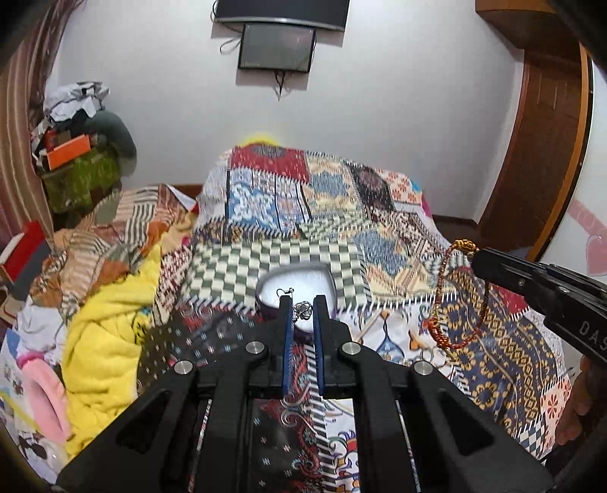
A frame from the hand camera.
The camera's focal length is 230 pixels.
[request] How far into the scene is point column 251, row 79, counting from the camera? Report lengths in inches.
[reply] 41.7 in
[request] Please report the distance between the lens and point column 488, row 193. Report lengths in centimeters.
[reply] 171.1 cm
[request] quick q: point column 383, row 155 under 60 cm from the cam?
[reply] no
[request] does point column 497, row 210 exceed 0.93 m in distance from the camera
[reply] yes
